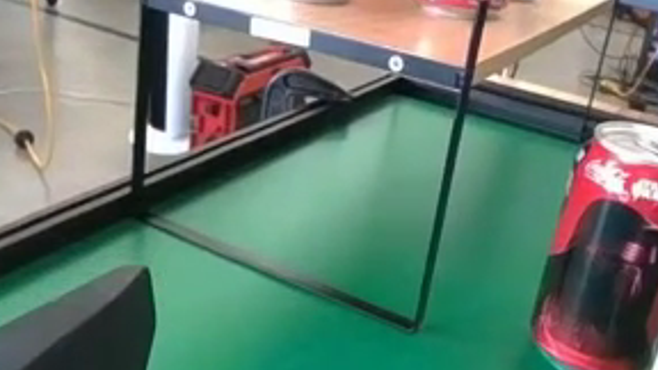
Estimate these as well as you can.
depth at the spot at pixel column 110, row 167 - 255.7 centimetres
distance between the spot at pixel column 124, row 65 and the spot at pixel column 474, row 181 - 324.2 centimetres
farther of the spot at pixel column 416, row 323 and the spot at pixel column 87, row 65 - the spot at pixel column 87, row 65
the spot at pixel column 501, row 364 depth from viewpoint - 38.0 centimetres
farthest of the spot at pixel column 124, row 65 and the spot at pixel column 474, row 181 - the spot at pixel column 124, row 65
